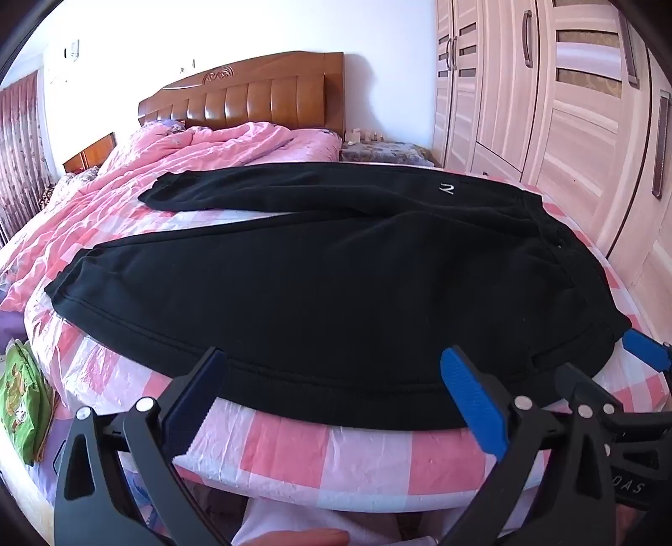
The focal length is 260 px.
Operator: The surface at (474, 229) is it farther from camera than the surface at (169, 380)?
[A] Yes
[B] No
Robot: [A] Yes
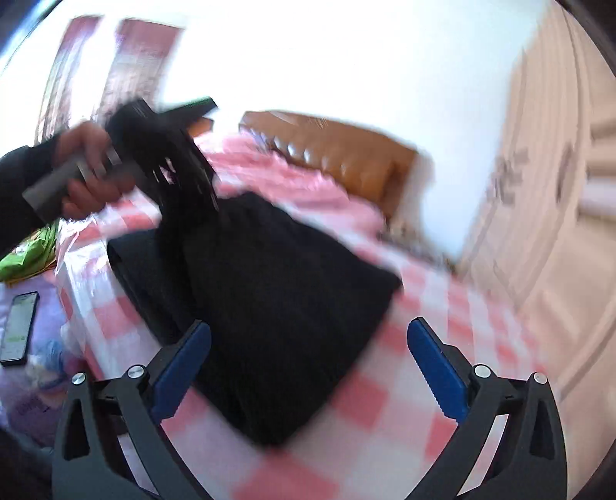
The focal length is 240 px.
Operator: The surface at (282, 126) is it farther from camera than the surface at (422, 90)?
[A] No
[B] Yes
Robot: [B] Yes
